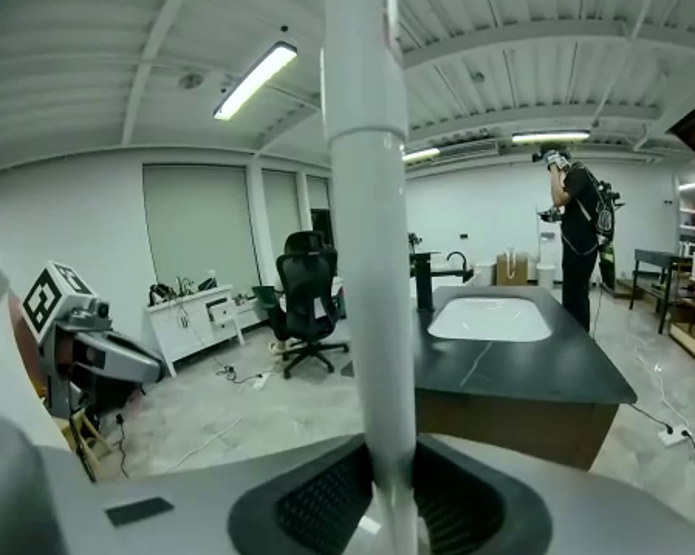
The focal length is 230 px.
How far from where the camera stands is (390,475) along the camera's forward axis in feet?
0.242

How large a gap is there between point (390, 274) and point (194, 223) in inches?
144.97

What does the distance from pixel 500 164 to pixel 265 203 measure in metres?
4.273

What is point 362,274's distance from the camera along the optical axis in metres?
0.061

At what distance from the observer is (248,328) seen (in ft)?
11.402

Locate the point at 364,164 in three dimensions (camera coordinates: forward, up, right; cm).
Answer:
(5.7, 2.8, 0.3)

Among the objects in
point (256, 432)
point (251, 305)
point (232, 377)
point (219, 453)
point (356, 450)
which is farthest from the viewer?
point (251, 305)

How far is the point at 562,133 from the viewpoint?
2.276m

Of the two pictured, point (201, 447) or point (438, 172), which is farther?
point (438, 172)

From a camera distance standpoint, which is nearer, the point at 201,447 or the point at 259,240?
the point at 201,447

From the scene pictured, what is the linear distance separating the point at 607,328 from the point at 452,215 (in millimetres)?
3499

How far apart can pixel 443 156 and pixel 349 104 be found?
485.1cm

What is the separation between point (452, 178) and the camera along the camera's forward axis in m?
4.392

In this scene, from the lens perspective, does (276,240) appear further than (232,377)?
Yes

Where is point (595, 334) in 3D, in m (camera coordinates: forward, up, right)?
(1.556, -0.495, 2.556)

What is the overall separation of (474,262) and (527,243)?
3.603 feet

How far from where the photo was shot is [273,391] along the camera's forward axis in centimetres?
169.5

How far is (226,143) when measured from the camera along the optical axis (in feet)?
10.044

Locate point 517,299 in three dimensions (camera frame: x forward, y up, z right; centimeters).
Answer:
(69.6, -6.0, 60.3)

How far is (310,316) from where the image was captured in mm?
1797

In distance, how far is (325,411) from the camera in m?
1.351

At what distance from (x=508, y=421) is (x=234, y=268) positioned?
372.5 cm

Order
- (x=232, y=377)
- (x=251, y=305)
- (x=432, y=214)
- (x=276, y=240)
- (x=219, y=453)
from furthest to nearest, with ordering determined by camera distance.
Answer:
(x=432, y=214)
(x=276, y=240)
(x=251, y=305)
(x=232, y=377)
(x=219, y=453)
